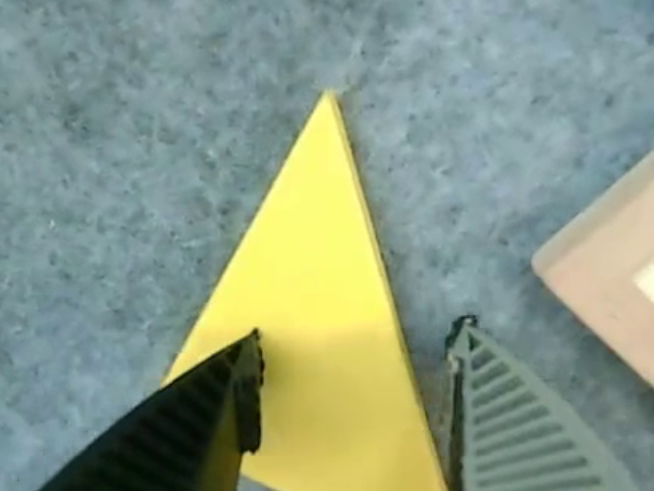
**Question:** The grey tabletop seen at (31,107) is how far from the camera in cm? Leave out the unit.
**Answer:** 11.1

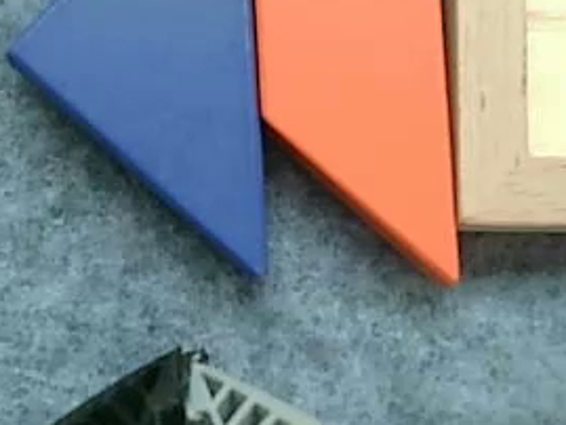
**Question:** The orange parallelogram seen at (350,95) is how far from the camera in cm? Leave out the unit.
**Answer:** 12.8

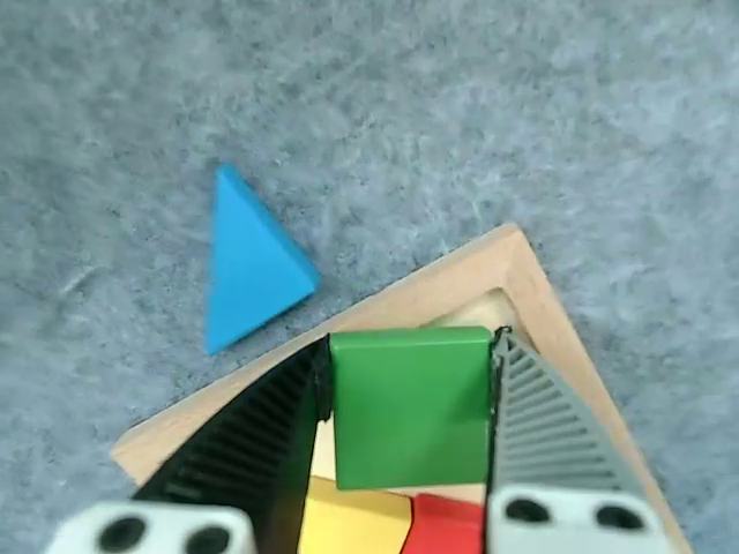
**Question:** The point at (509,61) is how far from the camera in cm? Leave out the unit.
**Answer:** 10.8

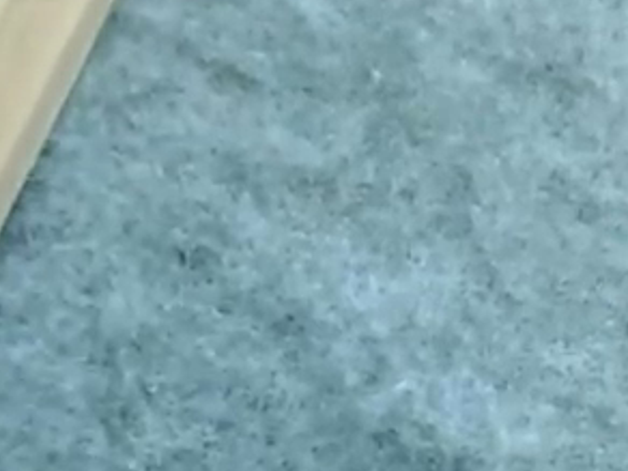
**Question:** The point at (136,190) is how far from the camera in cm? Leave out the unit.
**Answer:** 15.5

